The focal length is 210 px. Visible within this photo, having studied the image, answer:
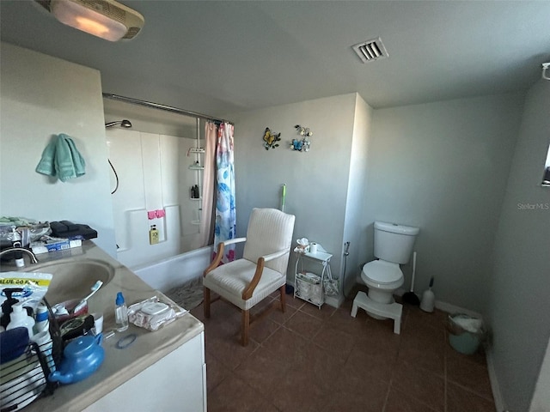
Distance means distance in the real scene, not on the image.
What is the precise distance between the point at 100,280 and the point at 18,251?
504mm

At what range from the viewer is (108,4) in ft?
2.80

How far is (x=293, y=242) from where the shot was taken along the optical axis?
8.05 ft

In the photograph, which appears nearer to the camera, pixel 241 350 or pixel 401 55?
pixel 401 55

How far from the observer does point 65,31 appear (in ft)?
3.73

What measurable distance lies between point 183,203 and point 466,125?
133 inches

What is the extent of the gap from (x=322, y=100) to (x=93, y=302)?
2176 mm

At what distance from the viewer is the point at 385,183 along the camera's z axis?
2371mm

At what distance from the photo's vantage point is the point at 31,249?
1.21 m

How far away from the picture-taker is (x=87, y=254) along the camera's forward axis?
1.28m

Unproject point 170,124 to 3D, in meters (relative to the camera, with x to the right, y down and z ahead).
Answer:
(-1.40, -1.10, 2.88)

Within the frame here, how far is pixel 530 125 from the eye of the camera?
1.52m

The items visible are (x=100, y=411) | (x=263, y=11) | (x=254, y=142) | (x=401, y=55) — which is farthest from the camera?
(x=254, y=142)

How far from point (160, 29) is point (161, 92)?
1.06m

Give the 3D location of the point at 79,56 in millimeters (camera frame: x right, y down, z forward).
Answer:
(-1276, -979, 1402)

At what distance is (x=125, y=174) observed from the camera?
8.45ft

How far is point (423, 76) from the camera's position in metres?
1.52

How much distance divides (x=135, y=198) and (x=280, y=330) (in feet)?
7.56

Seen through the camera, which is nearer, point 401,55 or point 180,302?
point 401,55

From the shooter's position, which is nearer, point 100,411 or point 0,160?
point 100,411

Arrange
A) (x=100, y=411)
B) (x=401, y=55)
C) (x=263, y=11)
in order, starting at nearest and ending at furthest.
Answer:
(x=100, y=411) → (x=263, y=11) → (x=401, y=55)

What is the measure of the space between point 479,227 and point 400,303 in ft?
3.39

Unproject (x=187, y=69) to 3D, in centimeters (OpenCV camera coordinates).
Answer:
(-63, -98, 154)
